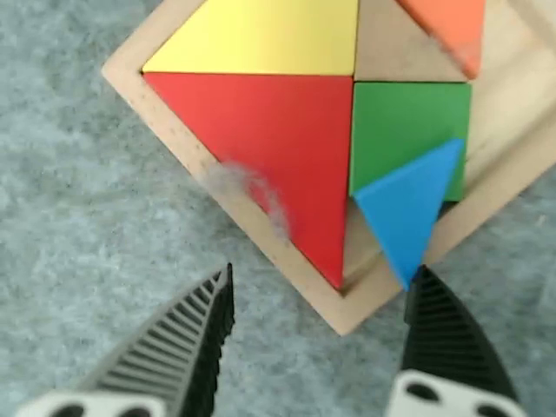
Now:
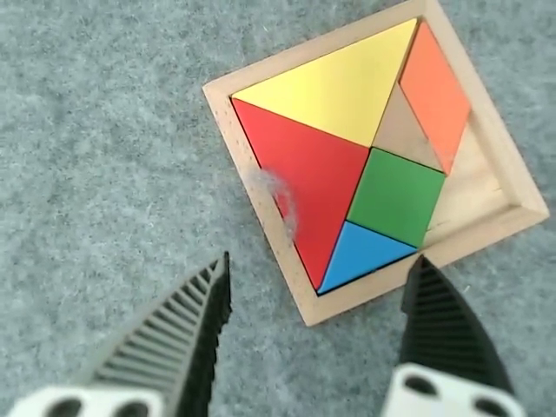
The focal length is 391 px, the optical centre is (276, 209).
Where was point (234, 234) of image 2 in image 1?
[216, 248]
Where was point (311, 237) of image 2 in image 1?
[311, 226]
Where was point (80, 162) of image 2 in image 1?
[5, 221]
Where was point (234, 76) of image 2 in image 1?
[137, 39]
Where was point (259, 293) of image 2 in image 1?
[271, 306]
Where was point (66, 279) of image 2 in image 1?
[51, 355]
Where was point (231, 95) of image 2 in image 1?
[142, 69]
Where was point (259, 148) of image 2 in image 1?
[203, 131]
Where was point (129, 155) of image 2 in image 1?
[57, 192]
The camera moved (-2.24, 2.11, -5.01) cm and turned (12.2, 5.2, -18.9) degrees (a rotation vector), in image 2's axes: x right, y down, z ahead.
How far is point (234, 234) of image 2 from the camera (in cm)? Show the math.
Same point in image 1: (216, 248)
Lens distortion: small
With the camera's turn undone = (216, 248) rotated by (-12.2, -5.2, 18.9) degrees = (152, 306)
Disparity in x = 152 - 234 = -82 px
Pixels from centre = 152 - 276 = -124 px
Depth = (focal length * move right - pixels from centre * move ahead) / disparity = (391 * (-2.24) - (-124) * (-5.01)) / (-82) = (-875.84 - 621.24) / (-82) = -1497.08 / (-82) = 18.3 cm
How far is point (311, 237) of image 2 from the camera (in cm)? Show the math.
Same point in image 1: (311, 226)
Lens distortion: small
With the camera's turn undone = (311, 226) rotated by (-12.2, -5.2, 18.9) degrees = (255, 315)
Disparity in y = 315 - 237 = 78 px
Pixels from centre = 315 - 209 = 106 px
Depth = (focal length * move down - pixels from centre * move ahead) / disparity = (391 * 2.11 - 106 * (-5.01)) / 78 = (825.01 - (-531.06)) / 78 = 1356.07 / 78 = 17.4 cm
